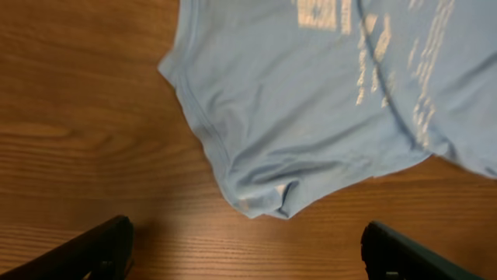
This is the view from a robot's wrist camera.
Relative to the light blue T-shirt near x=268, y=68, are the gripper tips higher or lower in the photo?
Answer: lower
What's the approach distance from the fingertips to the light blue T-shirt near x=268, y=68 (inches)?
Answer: 10
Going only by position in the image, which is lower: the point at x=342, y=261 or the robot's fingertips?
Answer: the point at x=342, y=261
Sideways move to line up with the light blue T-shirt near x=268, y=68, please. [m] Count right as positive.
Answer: +0.02
